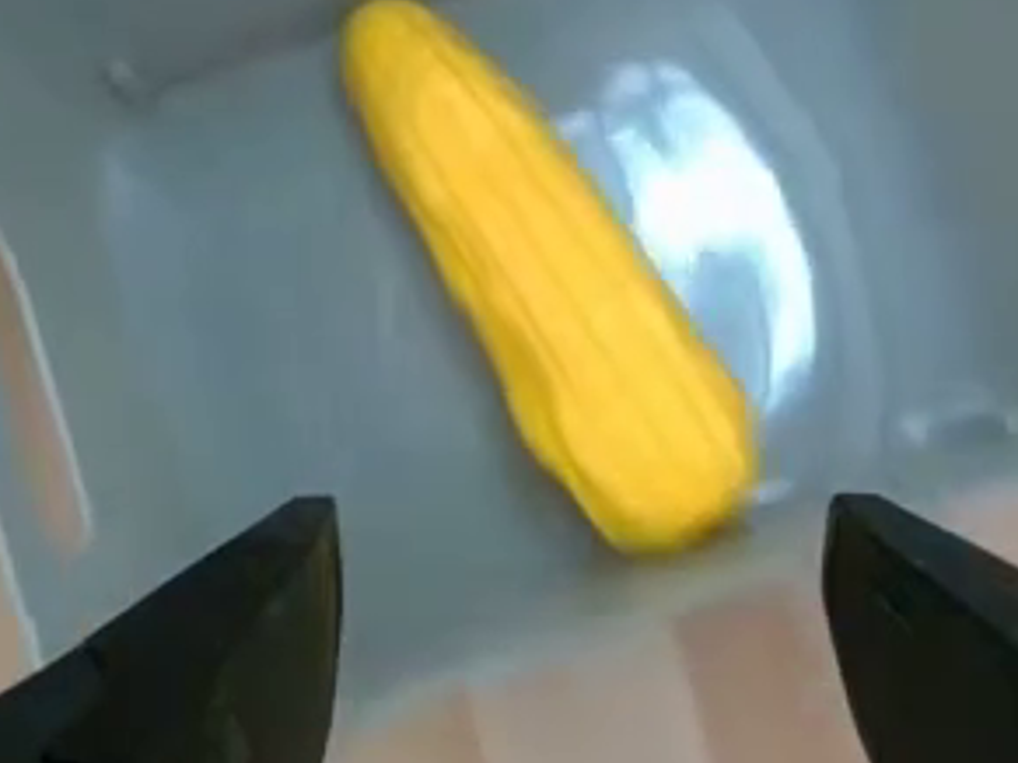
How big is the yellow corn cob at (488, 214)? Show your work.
Physical span ~ 12.0 cm
Opposite edges: (351, 22), (712, 526)
Apparent span = sqrt((712 - 351)**2 + (526 - 22)**2) = 620 px
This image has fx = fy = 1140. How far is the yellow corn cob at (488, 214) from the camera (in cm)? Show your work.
Distance = focal length * physical span / apparent span = 1140 * 12.0 / 620 = 22.1 cm
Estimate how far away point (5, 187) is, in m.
0.194
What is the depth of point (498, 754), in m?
0.233
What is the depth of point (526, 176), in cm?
20.9
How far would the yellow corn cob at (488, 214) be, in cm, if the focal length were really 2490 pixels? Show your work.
Distance = focal length * physical span / apparent span = 2490 * 12.0 / 620 = 48.2 cm
